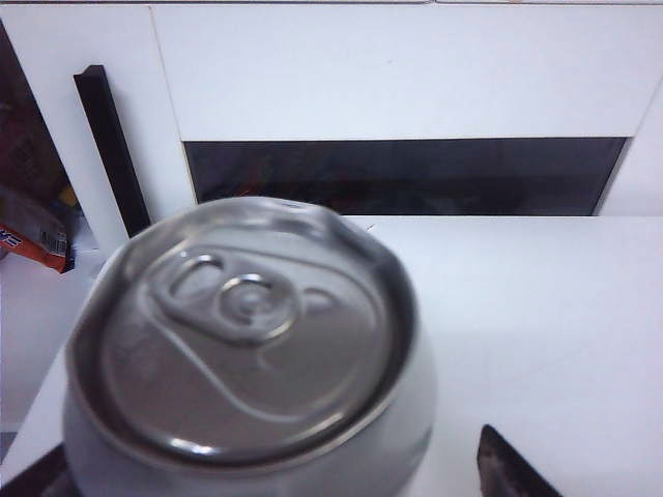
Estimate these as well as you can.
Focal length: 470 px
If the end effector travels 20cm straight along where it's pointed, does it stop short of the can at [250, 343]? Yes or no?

no

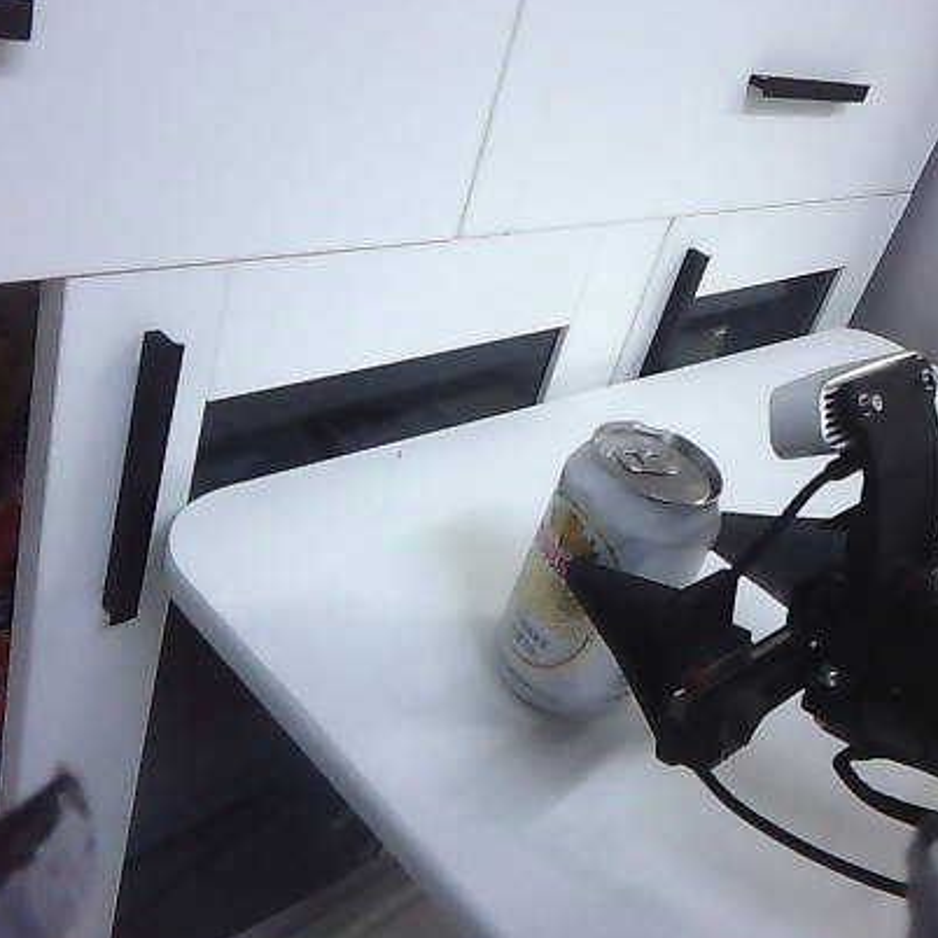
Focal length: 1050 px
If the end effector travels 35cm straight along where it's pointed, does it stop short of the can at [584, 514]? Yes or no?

no

